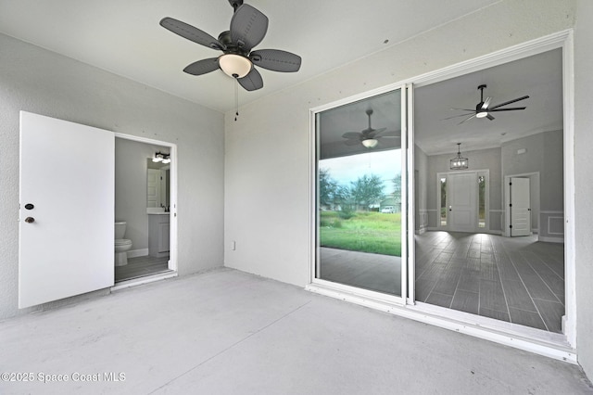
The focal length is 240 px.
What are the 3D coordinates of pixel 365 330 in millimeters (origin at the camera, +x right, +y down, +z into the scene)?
(621, 1195, 2127)

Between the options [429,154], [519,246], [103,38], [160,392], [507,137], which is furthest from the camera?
[429,154]

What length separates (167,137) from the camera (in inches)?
144

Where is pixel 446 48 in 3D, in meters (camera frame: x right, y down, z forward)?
(1.45, -1.44, 2.29)

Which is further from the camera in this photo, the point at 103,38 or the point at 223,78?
the point at 223,78

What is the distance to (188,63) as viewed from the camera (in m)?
2.91

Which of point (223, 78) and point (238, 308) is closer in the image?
point (238, 308)

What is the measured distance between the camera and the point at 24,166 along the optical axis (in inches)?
94.2

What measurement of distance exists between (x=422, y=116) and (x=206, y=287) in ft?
17.5

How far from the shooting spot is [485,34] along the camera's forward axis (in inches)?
82.5

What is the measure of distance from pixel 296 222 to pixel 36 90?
3300mm

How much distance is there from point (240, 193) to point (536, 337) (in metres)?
3.84

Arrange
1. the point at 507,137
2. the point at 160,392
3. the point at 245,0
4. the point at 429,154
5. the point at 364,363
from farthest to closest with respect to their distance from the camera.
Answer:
the point at 429,154, the point at 507,137, the point at 245,0, the point at 364,363, the point at 160,392

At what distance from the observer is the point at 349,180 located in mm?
2959

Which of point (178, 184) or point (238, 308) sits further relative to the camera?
point (178, 184)

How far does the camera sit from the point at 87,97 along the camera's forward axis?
115 inches

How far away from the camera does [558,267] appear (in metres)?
3.88

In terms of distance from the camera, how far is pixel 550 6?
6.06 ft

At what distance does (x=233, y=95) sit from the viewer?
3.73 metres

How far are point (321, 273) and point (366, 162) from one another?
5.10ft

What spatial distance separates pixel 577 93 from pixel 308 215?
2618 millimetres

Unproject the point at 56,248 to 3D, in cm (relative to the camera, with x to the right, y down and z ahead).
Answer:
(-261, 56, 258)

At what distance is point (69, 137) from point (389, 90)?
364 centimetres
